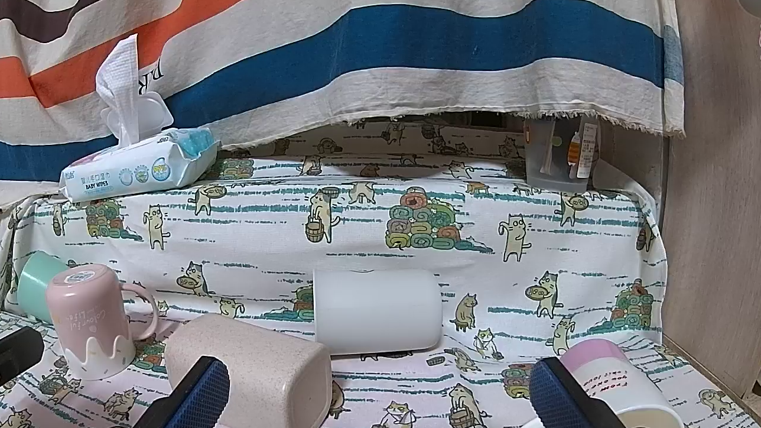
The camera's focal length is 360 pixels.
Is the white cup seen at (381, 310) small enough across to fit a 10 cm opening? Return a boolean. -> true
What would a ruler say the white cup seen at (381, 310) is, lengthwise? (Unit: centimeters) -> Estimated 10.9 cm.
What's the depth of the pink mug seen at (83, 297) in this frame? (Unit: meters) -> It's 0.235 m away.
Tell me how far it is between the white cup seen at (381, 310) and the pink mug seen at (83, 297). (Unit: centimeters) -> About 26.6 cm apart.
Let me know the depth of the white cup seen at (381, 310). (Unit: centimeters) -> Its depth is about 30.0 cm.
